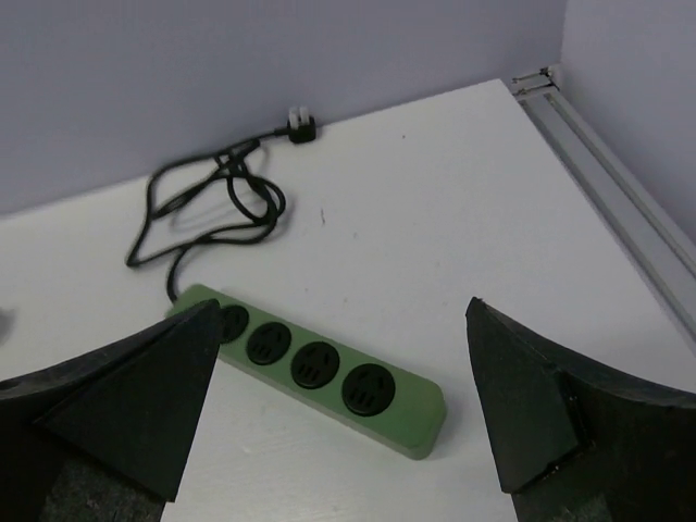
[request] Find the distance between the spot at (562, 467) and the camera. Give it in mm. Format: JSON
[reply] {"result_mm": 78}
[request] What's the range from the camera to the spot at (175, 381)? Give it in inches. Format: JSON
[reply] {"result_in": 4.5}
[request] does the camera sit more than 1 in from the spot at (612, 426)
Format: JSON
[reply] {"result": true}
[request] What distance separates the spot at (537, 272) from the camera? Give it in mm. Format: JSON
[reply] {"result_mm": 354}
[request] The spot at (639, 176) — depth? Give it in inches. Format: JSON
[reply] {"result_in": 16.4}
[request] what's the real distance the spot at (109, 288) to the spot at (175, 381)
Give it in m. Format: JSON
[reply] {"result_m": 0.401}
